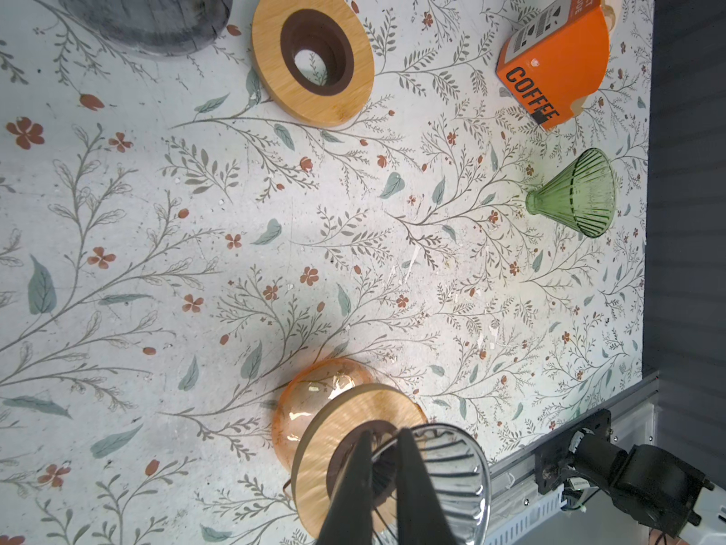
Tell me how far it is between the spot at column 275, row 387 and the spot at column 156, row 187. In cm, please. 17.7 cm.
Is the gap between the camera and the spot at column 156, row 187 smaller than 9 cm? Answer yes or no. No.
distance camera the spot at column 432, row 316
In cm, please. 34.9 cm.
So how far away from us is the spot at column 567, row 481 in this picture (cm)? 48.7 cm.
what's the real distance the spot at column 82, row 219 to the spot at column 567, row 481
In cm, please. 69.5 cm.
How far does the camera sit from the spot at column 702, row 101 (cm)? 51.6 cm.
